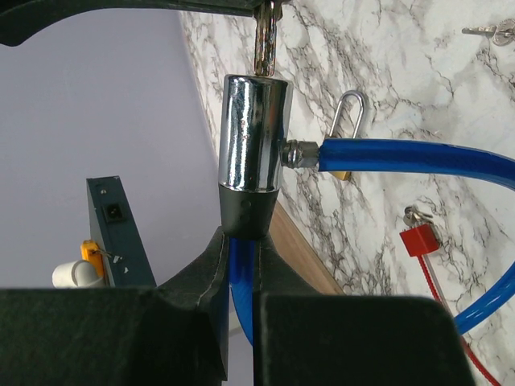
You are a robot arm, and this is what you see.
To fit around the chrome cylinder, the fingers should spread 2 cm.
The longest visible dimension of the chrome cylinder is 4 cm.
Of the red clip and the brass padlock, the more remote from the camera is the brass padlock.
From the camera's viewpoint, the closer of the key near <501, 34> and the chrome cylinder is the chrome cylinder.
